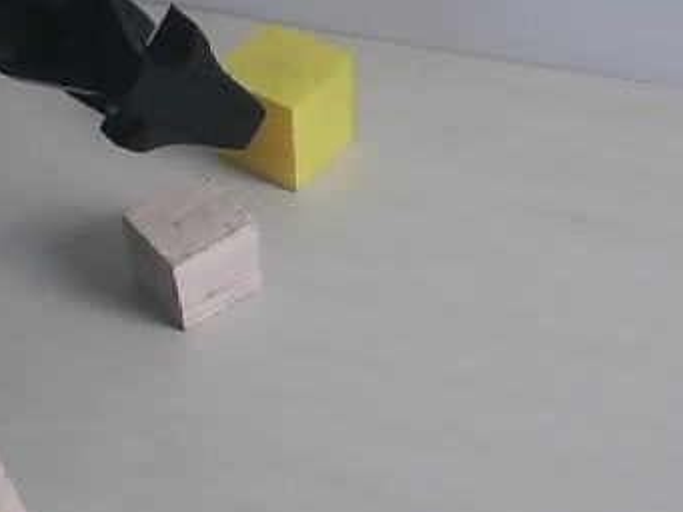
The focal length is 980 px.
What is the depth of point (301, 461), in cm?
45.9
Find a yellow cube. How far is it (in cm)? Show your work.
Pixel: (299, 77)
Edges: (290, 31), (290, 189)
Span in the image = 189 - 31 = 158 px
True span ~ 9.1 cm
Depth = focal length * true span / span in the image = 980 * 9.1 / 158 = 56.4 cm
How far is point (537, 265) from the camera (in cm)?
53.9
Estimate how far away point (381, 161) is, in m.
0.59
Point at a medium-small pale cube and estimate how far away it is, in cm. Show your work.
Pixel: (193, 241)
Edges: (164, 191), (227, 307)
Span in the image = sqrt((227 - 164)**2 + (307 - 191)**2) = 132 px
True span ~ 6.7 cm
Depth = focal length * true span / span in the image = 980 * 6.7 / 132 = 49.7 cm
